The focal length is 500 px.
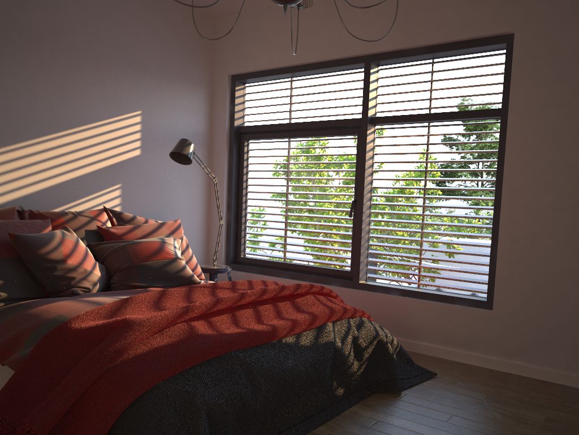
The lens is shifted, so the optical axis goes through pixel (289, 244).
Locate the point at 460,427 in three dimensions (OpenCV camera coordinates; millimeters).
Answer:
(891, 951, 2609)

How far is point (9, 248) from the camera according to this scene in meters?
2.93

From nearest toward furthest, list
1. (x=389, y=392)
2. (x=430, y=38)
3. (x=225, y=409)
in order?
(x=225, y=409) < (x=389, y=392) < (x=430, y=38)

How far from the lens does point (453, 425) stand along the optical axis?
263cm

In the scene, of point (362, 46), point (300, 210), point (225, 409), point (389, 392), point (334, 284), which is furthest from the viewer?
point (300, 210)

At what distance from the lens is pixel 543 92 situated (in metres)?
3.32

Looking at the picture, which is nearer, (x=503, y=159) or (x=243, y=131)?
(x=503, y=159)

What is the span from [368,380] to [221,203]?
2649 mm

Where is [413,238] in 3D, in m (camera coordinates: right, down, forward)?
(1.01, -0.06, 4.08)

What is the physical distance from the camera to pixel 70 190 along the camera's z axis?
154 inches

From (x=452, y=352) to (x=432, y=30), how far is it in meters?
2.40

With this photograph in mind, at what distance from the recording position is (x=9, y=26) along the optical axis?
11.3 feet

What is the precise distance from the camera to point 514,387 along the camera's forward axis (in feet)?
10.6

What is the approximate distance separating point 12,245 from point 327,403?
6.71 feet

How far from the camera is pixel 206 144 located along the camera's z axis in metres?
5.04

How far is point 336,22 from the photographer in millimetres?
4200

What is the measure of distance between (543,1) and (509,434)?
107 inches

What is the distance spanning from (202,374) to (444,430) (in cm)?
133

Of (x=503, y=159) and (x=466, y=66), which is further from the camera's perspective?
(x=466, y=66)

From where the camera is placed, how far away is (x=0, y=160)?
347cm

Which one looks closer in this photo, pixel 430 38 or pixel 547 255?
pixel 547 255

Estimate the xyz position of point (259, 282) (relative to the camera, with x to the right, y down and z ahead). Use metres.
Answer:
(-0.19, 0.25, 3.26)

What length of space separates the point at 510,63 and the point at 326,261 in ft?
7.07
